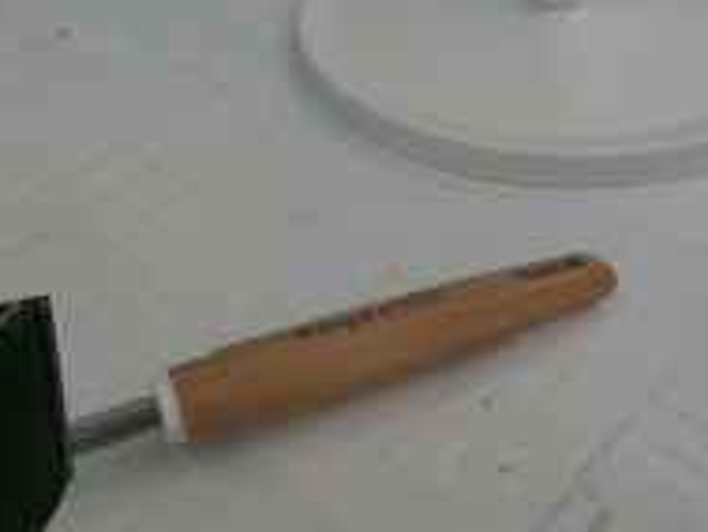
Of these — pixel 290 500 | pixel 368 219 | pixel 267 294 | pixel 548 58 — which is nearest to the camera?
pixel 290 500

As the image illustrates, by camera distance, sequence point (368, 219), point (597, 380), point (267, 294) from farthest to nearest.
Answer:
point (368, 219), point (267, 294), point (597, 380)

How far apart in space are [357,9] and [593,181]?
127mm

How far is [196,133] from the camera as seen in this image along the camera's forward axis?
29.1cm

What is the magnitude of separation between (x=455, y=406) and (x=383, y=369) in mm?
22

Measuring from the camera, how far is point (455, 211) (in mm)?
252

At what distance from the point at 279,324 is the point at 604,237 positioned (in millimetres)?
99

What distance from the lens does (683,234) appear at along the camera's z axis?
24.0 cm

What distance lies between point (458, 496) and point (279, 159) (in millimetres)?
138

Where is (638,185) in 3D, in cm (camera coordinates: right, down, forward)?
(9.0, -2.5, 25.7)

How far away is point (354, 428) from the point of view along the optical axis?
0.194m

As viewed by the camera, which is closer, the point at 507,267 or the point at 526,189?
the point at 507,267

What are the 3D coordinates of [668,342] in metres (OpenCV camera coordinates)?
(0.082, 0.020, 0.210)

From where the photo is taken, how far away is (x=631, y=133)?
0.258 meters

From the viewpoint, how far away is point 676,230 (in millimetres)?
241

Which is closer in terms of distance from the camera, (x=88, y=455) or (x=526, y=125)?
(x=88, y=455)

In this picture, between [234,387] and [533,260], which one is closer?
[234,387]

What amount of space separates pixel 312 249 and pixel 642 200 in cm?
10.3

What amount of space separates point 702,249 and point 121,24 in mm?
257

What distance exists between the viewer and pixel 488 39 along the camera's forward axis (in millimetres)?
306

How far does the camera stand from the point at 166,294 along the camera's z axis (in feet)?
0.759

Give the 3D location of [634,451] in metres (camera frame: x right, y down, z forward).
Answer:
(0.065, 0.043, 0.187)

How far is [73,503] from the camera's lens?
0.184 m
